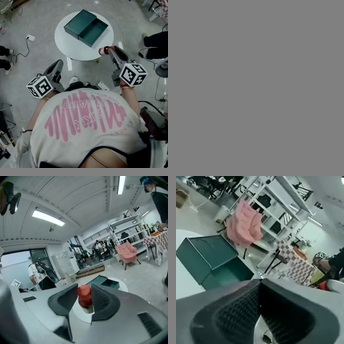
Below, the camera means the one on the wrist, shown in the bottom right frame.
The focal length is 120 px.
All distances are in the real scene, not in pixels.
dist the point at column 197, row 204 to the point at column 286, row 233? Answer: roughly 2.80 m
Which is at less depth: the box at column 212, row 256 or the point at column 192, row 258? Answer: the point at column 192, row 258
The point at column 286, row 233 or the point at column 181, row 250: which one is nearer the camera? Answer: the point at column 181, row 250
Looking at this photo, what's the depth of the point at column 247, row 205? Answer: roughly 2.33 m
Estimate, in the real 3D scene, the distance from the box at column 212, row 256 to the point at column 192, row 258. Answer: roughly 0.08 m
